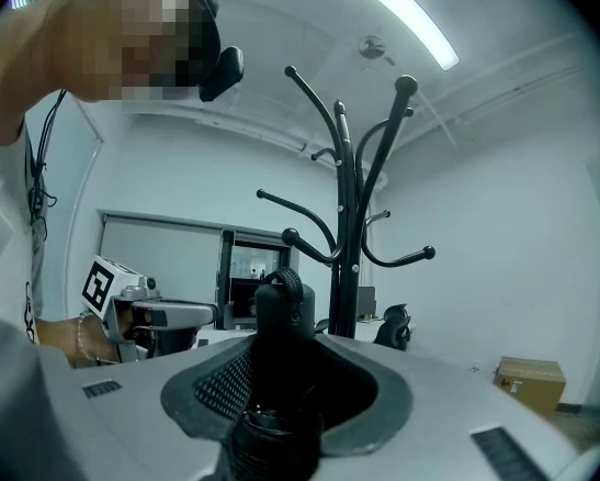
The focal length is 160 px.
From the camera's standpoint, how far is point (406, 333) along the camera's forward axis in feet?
3.238

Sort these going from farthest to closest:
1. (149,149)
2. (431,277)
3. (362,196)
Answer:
(431,277), (149,149), (362,196)

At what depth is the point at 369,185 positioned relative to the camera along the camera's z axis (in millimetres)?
208

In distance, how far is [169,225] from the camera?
1481 mm

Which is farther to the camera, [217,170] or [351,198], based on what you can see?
[217,170]

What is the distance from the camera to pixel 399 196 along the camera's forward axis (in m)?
2.515

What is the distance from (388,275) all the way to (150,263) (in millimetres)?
3240

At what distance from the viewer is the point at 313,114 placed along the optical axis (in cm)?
220.7

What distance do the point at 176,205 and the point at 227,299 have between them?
1.200 m

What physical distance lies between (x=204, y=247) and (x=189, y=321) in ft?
5.734

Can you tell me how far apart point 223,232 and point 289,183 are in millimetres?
1050

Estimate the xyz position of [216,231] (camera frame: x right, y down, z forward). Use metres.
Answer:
(-0.946, -0.114, 1.739)

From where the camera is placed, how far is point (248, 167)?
189.1cm

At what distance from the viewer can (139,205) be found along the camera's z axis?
125.9 cm

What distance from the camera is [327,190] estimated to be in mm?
2460

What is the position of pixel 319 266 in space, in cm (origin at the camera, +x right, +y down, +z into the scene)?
(26.5, 34.1, 216.7)

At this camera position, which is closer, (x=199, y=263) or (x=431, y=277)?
(x=199, y=263)

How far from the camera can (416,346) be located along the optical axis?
1.834 metres

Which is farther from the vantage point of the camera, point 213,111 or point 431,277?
point 431,277

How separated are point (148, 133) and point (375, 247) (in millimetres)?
3679

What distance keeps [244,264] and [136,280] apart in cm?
184.1

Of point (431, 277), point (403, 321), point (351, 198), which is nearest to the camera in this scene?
point (351, 198)

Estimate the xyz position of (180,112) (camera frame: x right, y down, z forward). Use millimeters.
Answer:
(-1241, -1401, 1262)
